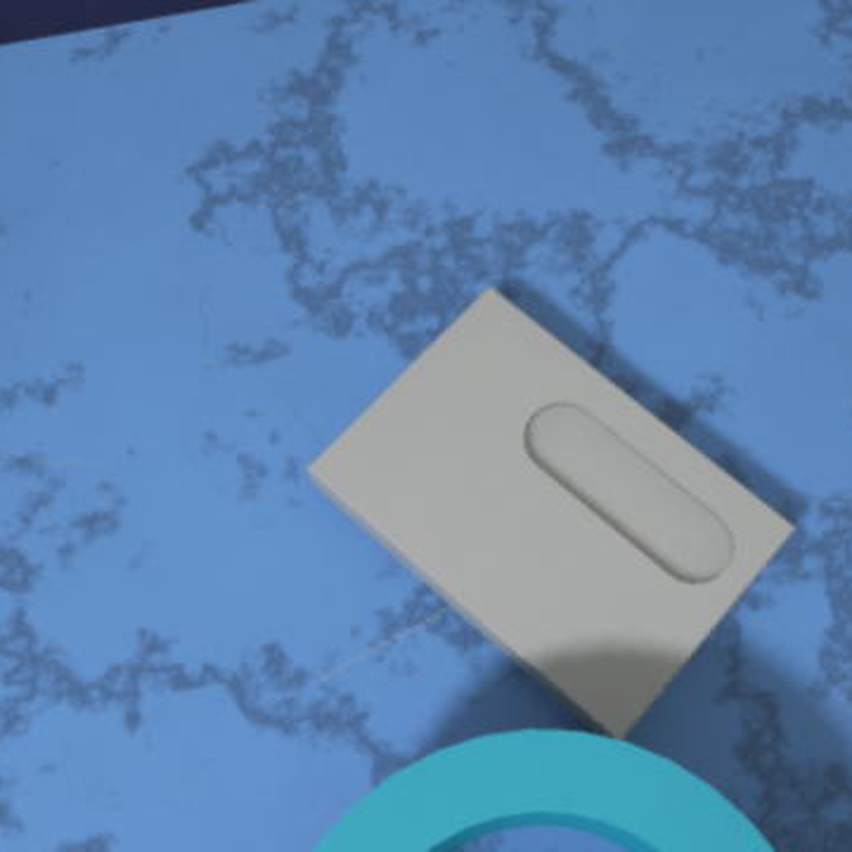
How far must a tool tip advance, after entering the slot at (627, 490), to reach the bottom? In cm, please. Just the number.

0.3

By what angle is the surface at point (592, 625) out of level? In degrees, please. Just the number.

0

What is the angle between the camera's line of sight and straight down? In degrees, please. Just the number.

22

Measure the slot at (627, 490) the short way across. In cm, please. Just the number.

1.9

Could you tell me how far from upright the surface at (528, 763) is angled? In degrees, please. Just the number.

90

